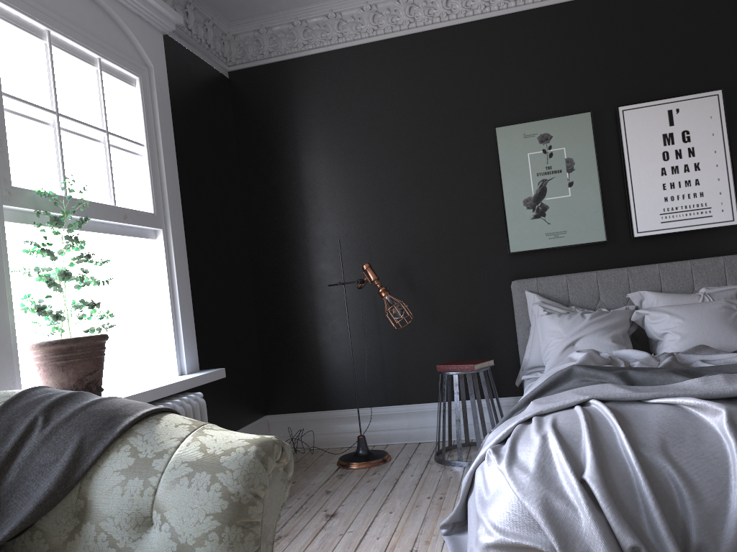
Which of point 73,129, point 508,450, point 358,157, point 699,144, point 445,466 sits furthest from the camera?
point 358,157

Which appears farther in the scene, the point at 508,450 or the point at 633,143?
the point at 633,143

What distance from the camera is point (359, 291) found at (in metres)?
5.65

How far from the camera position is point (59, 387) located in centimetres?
304

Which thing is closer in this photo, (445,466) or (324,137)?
(445,466)

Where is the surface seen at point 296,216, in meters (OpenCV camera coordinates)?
(-0.65, -0.65, 5.77)

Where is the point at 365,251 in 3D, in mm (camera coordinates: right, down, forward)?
(-29, -325, 5632)

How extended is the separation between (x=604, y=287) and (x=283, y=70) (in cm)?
337

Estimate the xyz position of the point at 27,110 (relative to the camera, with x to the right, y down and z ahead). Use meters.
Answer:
(-1.71, -0.90, 3.20)

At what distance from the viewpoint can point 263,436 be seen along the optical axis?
1.70 m

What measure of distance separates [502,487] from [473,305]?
278cm

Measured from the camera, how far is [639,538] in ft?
7.79

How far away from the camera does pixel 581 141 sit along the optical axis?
5.17 meters

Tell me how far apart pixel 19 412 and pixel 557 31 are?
4.98 metres

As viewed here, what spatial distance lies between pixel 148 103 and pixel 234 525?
11.5ft

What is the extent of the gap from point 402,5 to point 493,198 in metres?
1.84

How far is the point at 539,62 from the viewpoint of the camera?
529 cm

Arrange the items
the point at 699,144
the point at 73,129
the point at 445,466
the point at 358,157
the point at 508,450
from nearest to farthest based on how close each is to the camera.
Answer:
1. the point at 508,450
2. the point at 73,129
3. the point at 445,466
4. the point at 699,144
5. the point at 358,157

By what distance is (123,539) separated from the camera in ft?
5.12

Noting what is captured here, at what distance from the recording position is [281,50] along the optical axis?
18.8 ft

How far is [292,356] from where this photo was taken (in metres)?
5.79

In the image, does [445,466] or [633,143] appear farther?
[633,143]

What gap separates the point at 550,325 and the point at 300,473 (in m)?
2.21
